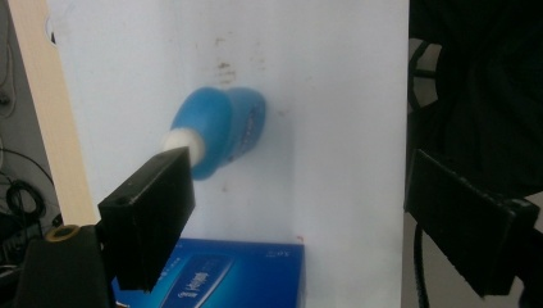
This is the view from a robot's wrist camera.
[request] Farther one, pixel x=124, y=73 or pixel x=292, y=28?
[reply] Pixel x=124, y=73
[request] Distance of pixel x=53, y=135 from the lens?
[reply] 48.3 centimeters
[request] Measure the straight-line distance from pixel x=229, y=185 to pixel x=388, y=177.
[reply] 22.8 centimeters
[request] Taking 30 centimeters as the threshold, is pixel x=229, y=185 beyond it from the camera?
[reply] Yes
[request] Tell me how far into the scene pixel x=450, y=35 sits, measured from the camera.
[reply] 46.5 centimeters
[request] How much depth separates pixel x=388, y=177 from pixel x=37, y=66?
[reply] 8.2 centimeters
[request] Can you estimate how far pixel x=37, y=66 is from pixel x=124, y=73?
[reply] 17.8 centimeters
